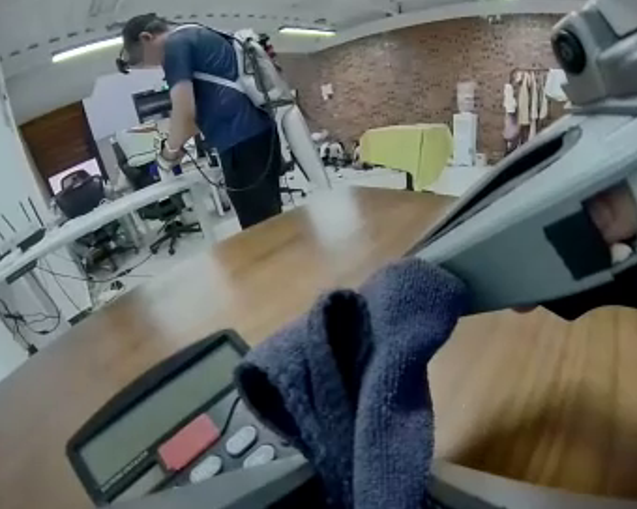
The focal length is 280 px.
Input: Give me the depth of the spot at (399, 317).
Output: 8.6 centimeters
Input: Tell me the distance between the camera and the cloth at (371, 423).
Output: 6.7 centimeters
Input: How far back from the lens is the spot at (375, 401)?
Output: 7.0 centimeters
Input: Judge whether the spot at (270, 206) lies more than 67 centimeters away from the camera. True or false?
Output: True
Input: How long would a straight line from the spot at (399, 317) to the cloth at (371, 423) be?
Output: 3.5 centimeters
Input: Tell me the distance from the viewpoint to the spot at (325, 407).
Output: 7.3 centimeters
